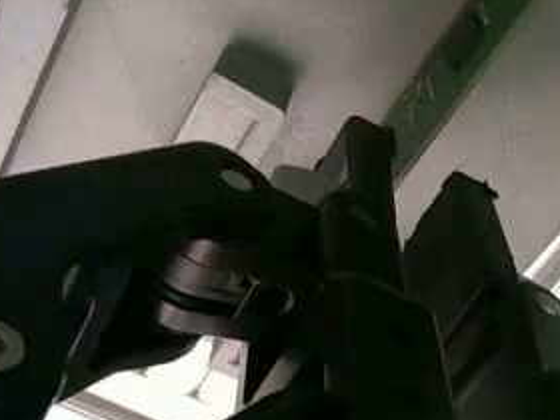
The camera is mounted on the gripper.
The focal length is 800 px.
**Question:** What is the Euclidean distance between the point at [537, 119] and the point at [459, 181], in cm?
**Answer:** 3.2

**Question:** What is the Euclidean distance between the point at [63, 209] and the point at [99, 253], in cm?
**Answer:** 0.8

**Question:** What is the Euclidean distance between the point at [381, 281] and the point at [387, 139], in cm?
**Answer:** 4.9

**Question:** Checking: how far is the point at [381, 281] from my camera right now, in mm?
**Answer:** 109

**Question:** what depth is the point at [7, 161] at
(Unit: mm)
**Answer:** 186

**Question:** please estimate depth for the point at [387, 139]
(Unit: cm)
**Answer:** 15.2

